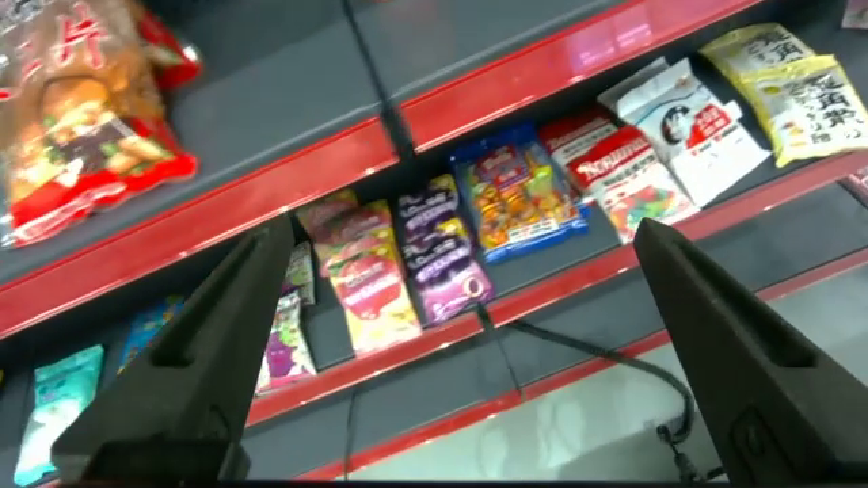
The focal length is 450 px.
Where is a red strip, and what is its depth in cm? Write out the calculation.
Position in the image: (350, 155)
Endpoints: (180, 207), (200, 250)
Size in pixels = sqrt((200 - 180)^2 + (250 - 207)^2) = 47 px
Actual size ≈ 3.8 cm
Depth = focal length * actual size / size in pixels = 450 * 3.8 / 47 = 36.4 cm
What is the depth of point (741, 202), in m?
0.666
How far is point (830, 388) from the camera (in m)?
0.076
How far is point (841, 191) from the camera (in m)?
1.019
